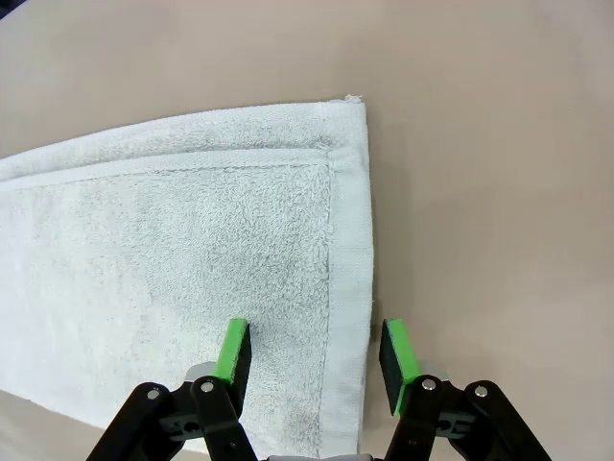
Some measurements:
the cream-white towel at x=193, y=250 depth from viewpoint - 15.7 centimeters
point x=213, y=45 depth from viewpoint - 13.6 centimeters
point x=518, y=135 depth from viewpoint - 13.2 centimeters
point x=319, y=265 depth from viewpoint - 14.9 centimeters
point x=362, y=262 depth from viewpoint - 14.6 centimeters
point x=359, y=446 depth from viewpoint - 16.8 centimeters
